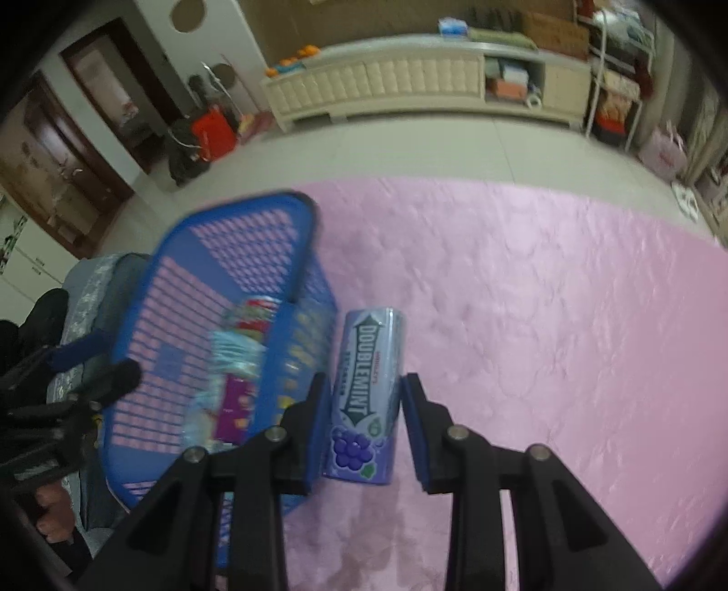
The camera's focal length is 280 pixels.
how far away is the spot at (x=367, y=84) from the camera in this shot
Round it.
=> 102 cm
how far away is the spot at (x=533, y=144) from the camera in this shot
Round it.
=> 91 cm
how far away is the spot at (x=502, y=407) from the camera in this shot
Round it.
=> 20 cm
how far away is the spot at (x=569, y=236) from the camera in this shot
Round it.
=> 25 cm
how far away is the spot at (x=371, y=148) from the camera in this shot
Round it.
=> 107 cm
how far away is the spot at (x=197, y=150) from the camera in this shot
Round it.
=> 127 cm
